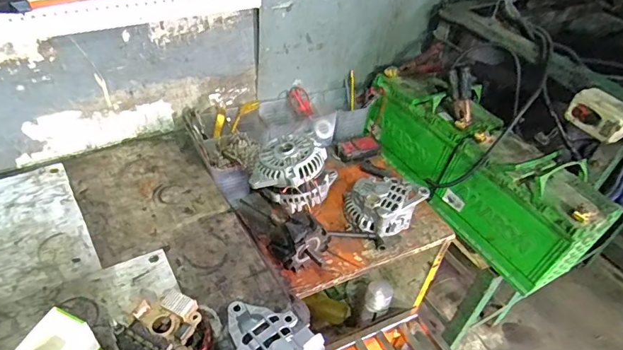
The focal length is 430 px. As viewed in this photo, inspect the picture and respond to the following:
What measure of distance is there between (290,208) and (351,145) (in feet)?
0.899

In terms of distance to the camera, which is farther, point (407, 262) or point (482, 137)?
point (407, 262)

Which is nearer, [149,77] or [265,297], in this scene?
[265,297]

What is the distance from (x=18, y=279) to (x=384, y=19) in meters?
0.962

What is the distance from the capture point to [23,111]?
79.5 cm

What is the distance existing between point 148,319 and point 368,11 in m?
0.863

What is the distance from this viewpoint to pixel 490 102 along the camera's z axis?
4.002 feet

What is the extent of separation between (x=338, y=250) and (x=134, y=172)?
0.432 metres

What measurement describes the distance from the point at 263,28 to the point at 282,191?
14.62 inches

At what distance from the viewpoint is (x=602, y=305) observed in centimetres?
139.8

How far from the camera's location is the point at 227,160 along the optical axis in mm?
848

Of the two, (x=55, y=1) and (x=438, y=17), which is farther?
(x=438, y=17)

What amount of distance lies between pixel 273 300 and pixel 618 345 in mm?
1220

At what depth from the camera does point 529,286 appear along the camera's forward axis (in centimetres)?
89.4

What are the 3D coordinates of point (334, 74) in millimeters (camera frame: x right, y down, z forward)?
(58, -255, 1121)

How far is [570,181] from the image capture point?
0.893 meters

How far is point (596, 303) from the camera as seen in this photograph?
140.6 cm

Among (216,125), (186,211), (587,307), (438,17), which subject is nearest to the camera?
(186,211)

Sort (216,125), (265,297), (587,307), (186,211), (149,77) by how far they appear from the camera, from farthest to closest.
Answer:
(587,307) → (216,125) → (149,77) → (186,211) → (265,297)

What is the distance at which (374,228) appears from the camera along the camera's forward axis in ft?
2.855

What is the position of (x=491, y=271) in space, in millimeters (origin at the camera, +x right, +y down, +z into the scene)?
(402, 218, 963)

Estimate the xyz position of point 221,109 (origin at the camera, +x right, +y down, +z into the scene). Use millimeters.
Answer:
(-212, -154, 1024)

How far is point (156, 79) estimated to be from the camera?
90.1cm
